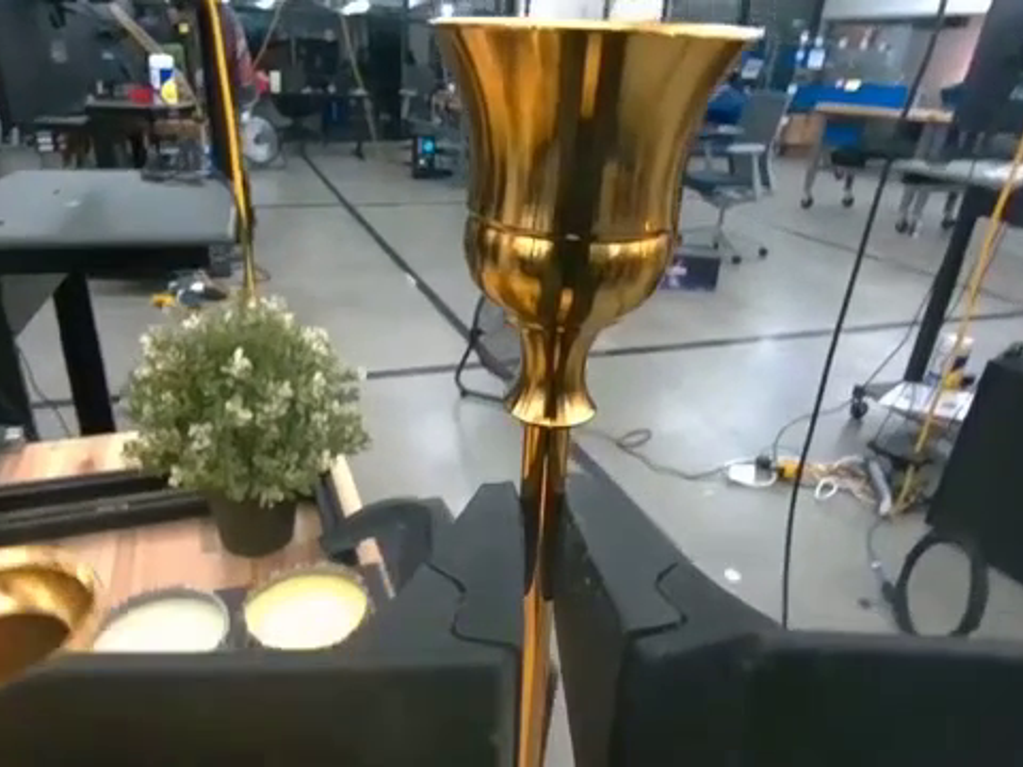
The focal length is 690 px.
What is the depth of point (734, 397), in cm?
288.4
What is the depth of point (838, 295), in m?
4.125
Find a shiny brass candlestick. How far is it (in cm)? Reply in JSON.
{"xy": [585, 92], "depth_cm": 7.8}
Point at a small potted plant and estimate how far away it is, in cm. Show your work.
Location: (244, 390)
Opposite edges: (155, 328), (318, 481)
Size in pixels = √((318 - 155)² + (481 - 328)²) = 224 px
Actual size ≈ 17.2 cm
Depth = focal length · actual size / size in pixels = 690 · 17.2 / 224 = 53.0 cm
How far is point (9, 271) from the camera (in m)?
0.993
